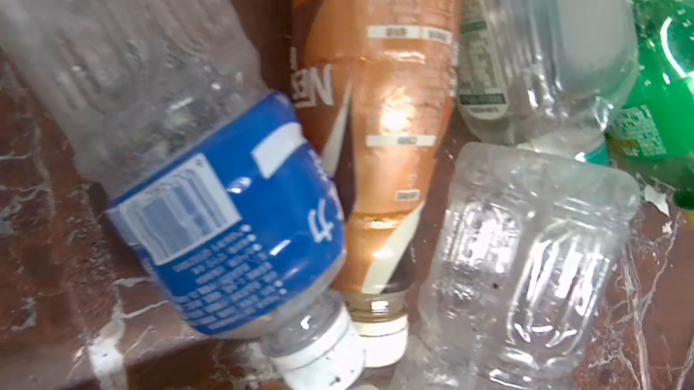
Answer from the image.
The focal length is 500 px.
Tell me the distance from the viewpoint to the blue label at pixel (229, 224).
About 0.130 m

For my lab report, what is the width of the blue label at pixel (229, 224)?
About 0.055 m

